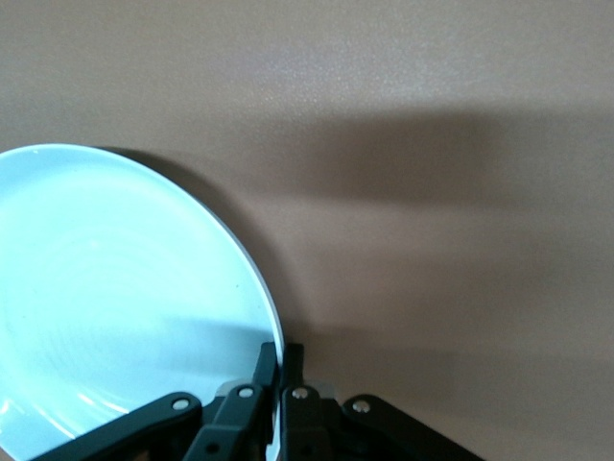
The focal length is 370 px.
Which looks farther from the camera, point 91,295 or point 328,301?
point 91,295

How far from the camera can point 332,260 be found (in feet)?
0.478

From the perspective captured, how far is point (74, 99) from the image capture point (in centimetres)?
15.4

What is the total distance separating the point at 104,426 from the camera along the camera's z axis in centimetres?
10.2

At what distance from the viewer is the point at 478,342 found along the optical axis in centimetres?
14.1

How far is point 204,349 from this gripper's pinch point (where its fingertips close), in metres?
0.037

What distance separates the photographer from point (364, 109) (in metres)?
0.128

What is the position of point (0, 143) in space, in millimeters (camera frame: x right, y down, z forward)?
(-141, -40, 168)

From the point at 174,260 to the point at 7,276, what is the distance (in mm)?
91

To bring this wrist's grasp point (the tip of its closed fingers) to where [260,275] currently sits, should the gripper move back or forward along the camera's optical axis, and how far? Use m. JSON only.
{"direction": "back", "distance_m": 0.019}

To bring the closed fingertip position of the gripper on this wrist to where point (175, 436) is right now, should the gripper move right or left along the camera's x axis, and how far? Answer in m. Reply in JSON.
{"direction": "left", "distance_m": 0.027}

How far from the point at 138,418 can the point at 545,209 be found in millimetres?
142

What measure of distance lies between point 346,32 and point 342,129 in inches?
1.24

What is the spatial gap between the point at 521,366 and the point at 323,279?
0.268 ft

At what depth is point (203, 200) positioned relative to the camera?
15.2 cm

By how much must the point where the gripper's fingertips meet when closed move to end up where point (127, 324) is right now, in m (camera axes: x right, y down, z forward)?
(-0.075, -0.017, 0.009)

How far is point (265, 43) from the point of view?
0.427 feet

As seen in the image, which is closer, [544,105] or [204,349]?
[544,105]

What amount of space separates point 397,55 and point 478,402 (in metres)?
0.135

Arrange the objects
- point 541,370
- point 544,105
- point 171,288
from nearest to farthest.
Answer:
point 544,105 → point 541,370 → point 171,288

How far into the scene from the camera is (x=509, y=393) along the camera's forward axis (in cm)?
14.3

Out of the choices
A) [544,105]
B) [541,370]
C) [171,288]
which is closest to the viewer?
[544,105]

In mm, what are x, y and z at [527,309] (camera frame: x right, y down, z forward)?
(79, 28, 133)

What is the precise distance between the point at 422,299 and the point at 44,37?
0.602 ft

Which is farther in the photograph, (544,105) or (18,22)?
(18,22)

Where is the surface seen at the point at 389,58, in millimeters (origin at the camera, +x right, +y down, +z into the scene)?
(27, -58, 122)

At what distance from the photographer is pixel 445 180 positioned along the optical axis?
12.8 cm
